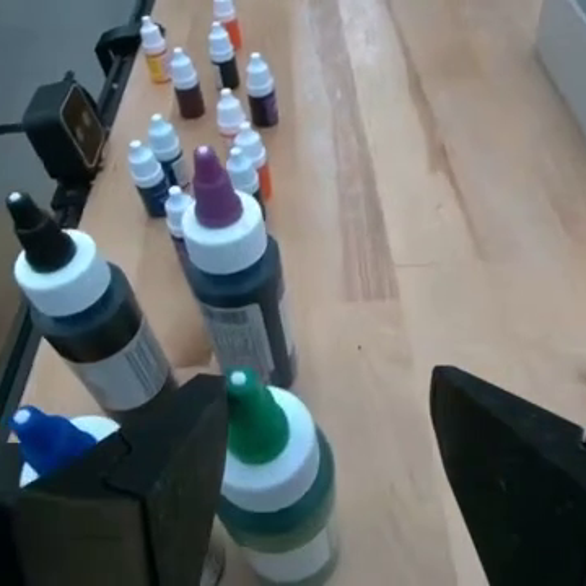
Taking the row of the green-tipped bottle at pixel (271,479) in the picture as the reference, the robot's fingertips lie above it.
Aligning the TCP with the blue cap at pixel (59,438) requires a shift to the left.
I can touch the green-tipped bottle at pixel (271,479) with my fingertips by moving 1.3 cm to the left, 2.5 cm down and 0.2 cm forward.
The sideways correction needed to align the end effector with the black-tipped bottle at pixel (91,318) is 7.4 cm to the left.
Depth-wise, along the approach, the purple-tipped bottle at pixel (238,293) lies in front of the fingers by 7.2 cm.
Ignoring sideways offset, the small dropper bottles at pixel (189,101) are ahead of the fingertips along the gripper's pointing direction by 30.9 cm.
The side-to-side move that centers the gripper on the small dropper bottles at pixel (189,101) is 7.7 cm to the left.
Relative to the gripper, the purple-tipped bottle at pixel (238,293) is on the left.
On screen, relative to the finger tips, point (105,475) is lower.
